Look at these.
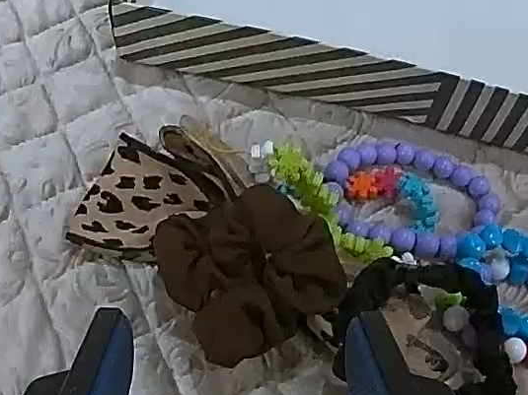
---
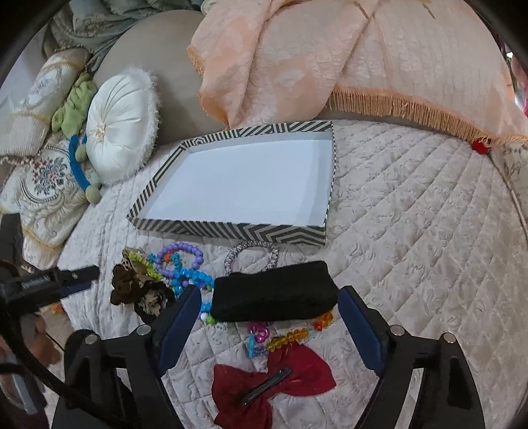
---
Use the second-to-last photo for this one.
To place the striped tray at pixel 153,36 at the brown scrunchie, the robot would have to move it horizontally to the right in the image.
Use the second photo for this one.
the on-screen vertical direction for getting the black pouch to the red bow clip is down
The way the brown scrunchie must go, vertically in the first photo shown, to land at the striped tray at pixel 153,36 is up.
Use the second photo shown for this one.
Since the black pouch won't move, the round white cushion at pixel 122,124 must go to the right in the image to meet it.
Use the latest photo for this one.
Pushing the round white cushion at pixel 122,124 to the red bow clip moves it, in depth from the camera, closer
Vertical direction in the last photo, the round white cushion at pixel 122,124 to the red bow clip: down.
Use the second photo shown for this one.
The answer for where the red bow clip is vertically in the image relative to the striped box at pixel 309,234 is down.
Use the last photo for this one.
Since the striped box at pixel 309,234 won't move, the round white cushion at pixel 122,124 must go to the right in the image to meet it.
